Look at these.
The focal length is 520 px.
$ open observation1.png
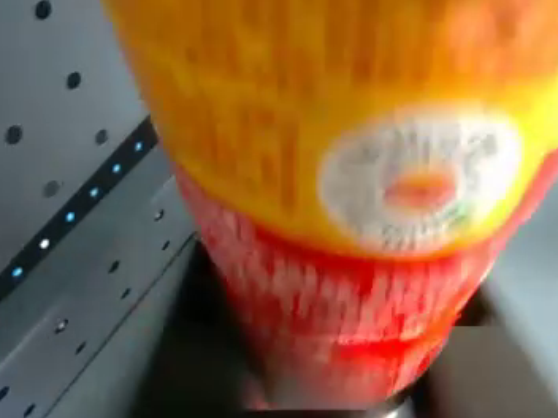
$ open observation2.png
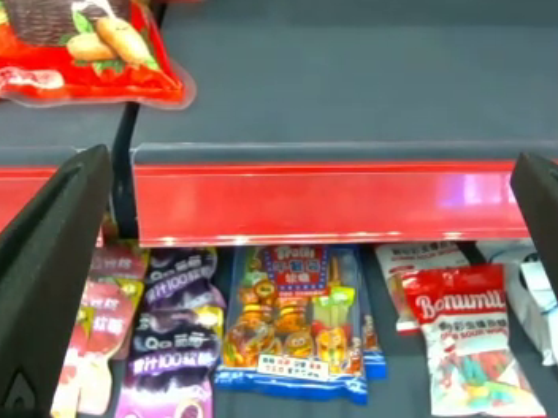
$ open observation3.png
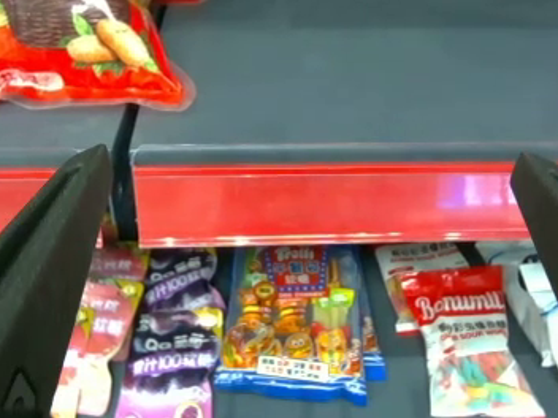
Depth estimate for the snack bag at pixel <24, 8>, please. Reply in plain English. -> The snack bag at pixel <24, 8> sits about 22.8 centimeters away.
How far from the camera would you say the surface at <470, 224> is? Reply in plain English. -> Approximately 24.4 centimeters.
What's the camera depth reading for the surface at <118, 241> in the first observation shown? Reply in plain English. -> It's about 19.0 centimeters away.
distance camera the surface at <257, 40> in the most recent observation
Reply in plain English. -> Roughly 29.1 centimeters from the viewpoint.
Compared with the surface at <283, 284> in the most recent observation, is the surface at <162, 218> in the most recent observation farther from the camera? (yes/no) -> No
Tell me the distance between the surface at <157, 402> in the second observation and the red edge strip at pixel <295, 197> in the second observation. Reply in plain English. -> Looks like 38.3 centimeters.
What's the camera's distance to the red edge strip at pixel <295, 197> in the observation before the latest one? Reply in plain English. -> The red edge strip at pixel <295, 197> in the observation before the latest one sits about 23.0 centimeters away.
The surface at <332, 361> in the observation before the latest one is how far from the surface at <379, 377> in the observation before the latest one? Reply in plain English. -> Straight line: 5.4 centimeters.
